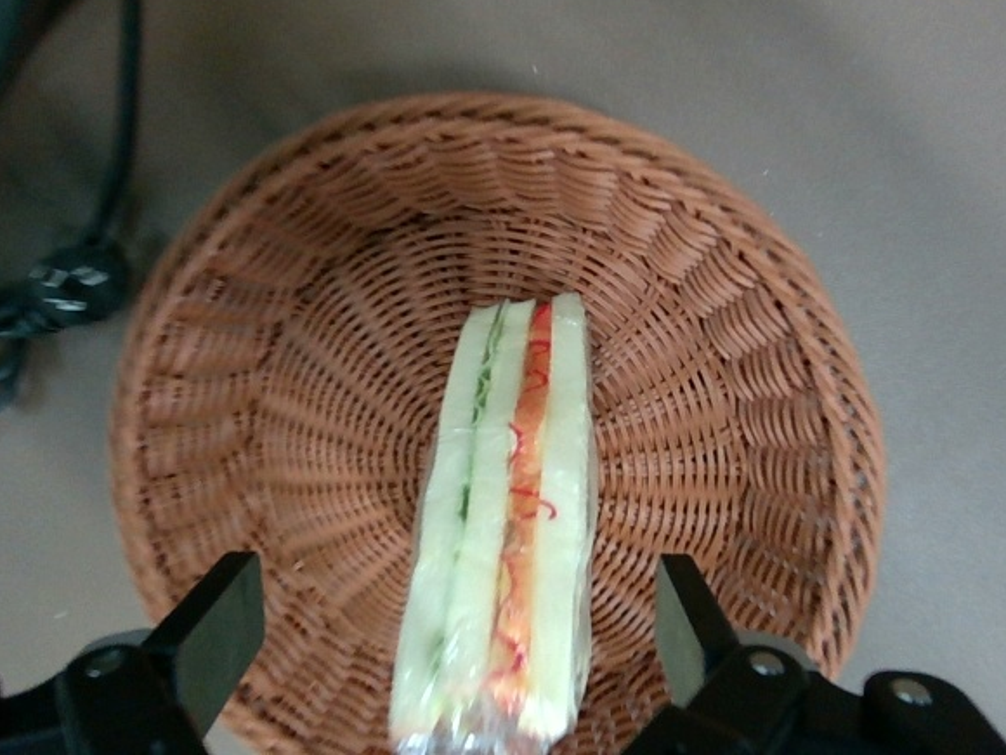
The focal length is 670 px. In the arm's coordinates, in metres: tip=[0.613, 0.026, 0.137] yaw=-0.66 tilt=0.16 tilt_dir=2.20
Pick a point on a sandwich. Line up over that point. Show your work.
Sandwich: pixel (505, 521)
Spot straight below the gripper: (495, 502)
Error right in the image ≈ 0.004 m
Error up in the image ≈ -0.005 m
Image right, in the arm's axes = (cos(yaw), sin(yaw)) = (cos(-0.66), sin(-0.66)) = (0.790, -0.613)
Image up, in the arm's axes = (-sin(yaw), cos(yaw)) = (0.613, 0.790)
Move = error right × image right + error up × image up = 0.004 × (0.790, -0.613) + (-0.005) × (0.613, 0.790) = (0.000, -0.006) m
Goal = tip + move = (0.613, 0.026) + (0.000, -0.006) = (0.613, 0.020) m
Distance to move = √(0.000² + (-0.006)²) = 0.006 m
Lined up before moving (within 0.02 m)? 0.006 < 0.02, so yes
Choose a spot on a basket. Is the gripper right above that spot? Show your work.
Basket: pixel (302, 374)
Spot straight below the gripper: (495, 502)
Error right in the image ≈ -0.101 m
Error up in the image ≈ 0.026 m
Image right, in the arm's axes = (cos(yaw), sin(yaw)) = (cos(-0.66), sin(-0.66)) = (0.790, -0.613)
Image up, in the arm's axes = (-sin(yaw), cos(yaw)) = (0.613, 0.790)
Move = error right × image right + error up × image up = -0.101 × (0.790, -0.613) + 0.026 × (0.613, 0.790) = (-0.064, 0.082) m
Goal = tip + move = (0.613, 0.026) + (-0.064, 0.082) = (0.549, 0.108) m
Distance to move = √((-0.064)² + 0.082²) = 0.104 m
Lined up (within 0.02 m)? 0.104 ≥ 0.02, so no
